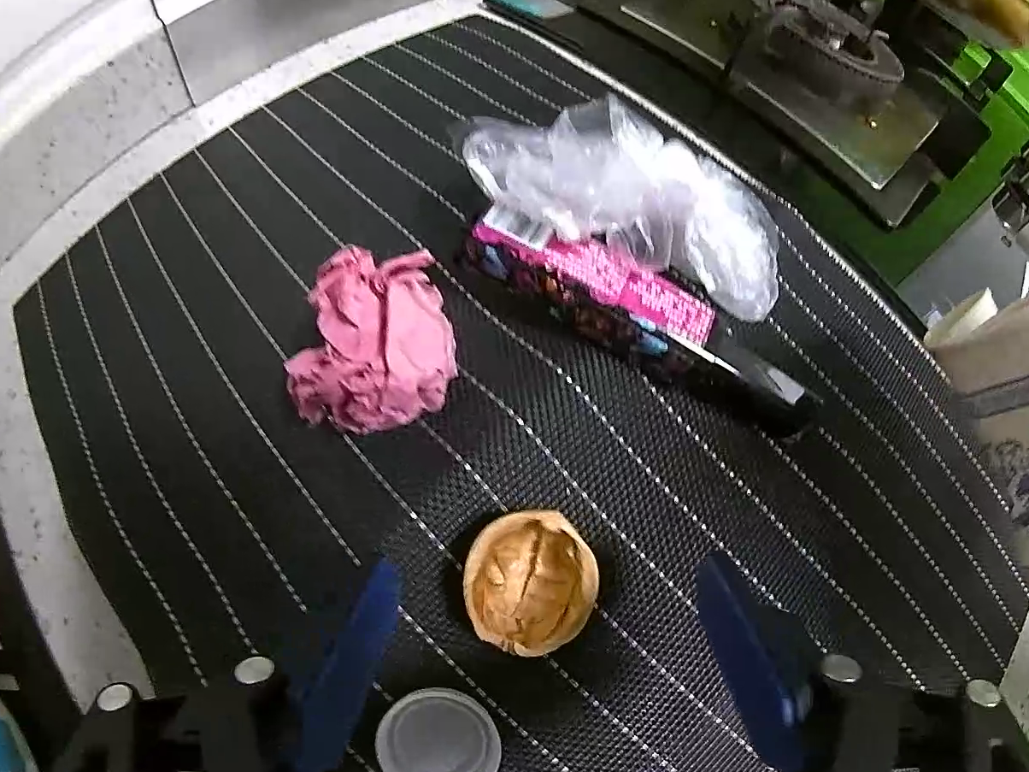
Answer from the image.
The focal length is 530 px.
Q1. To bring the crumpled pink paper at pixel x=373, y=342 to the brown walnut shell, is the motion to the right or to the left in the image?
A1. right

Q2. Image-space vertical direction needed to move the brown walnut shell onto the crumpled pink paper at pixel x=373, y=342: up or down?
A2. up

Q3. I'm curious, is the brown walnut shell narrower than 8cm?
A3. Yes

